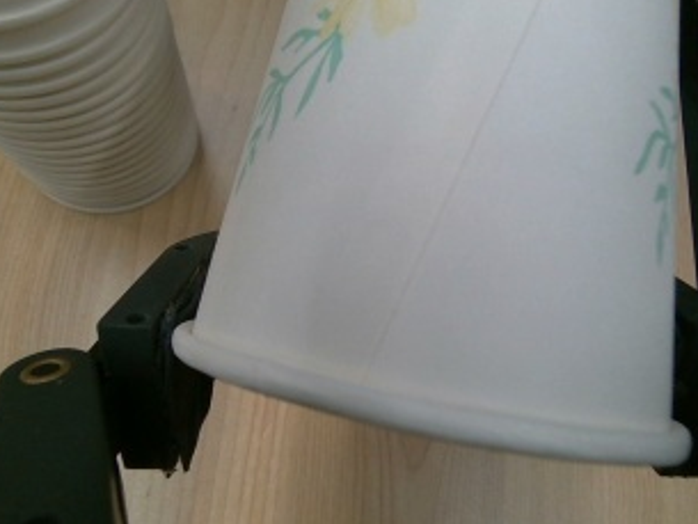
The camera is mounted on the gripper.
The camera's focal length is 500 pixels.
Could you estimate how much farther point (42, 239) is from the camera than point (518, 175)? around 5.4 inches
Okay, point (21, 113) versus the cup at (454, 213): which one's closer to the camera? the cup at (454, 213)
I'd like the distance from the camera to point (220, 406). around 7.3 inches
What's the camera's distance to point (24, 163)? around 6.4 inches
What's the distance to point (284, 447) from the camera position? around 7.3 inches
